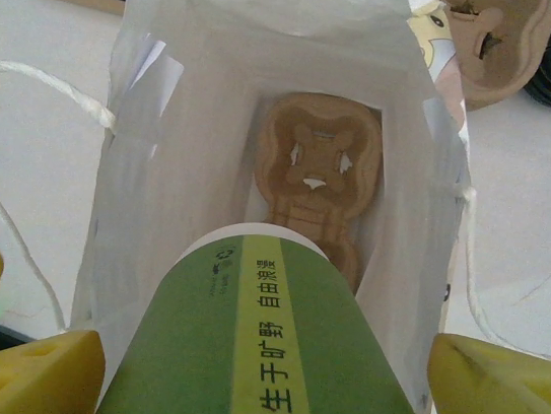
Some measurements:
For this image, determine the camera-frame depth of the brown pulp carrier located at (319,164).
377 mm
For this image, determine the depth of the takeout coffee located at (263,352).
70 mm
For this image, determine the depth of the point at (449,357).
86 mm
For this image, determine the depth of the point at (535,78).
329 mm
